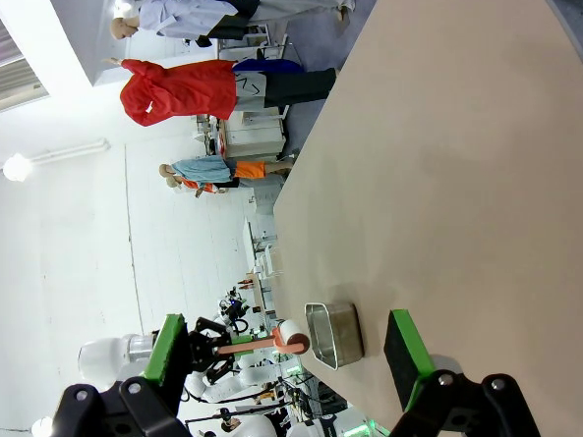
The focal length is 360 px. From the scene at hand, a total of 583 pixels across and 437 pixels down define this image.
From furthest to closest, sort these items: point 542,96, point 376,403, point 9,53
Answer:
point 9,53, point 376,403, point 542,96

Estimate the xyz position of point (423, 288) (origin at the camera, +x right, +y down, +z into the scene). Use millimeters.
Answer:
(155, 82, 395)

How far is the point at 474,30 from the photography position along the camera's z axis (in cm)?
24.6

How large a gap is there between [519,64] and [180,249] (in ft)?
15.035

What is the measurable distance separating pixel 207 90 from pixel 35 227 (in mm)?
3562

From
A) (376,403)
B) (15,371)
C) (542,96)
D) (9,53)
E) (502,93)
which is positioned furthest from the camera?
(15,371)

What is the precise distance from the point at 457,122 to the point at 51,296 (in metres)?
4.933

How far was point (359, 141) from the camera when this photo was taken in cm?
51.9

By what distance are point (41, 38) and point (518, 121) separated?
3452 mm

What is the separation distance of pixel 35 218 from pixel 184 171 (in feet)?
7.358

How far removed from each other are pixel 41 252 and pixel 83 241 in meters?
0.644

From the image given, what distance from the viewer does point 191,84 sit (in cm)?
209.1

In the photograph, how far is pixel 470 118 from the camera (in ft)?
0.913

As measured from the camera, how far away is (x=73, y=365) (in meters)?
3.692

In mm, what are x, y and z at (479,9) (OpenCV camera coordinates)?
(156, -176, 232)

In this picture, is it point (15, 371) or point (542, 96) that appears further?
point (15, 371)

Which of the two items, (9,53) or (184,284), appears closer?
(9,53)

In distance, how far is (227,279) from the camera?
4.575 metres

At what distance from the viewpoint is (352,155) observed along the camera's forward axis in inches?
21.71

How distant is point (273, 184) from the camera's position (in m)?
4.985

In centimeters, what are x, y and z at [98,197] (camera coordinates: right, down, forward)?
(-256.8, -28.9, 427.6)

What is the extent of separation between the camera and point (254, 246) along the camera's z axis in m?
4.760

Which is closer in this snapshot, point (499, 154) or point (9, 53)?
point (499, 154)
